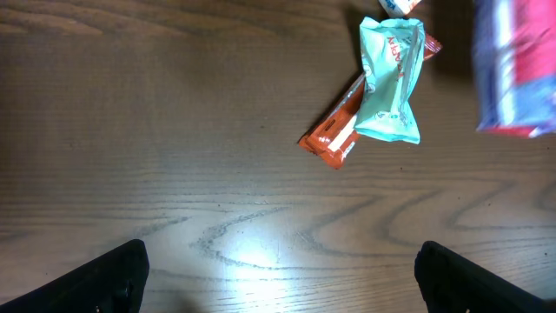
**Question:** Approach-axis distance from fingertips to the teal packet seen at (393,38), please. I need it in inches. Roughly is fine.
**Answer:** 8 in.

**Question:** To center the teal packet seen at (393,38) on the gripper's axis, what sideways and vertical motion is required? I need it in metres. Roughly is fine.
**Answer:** 0.11 m to the right, 0.06 m up.

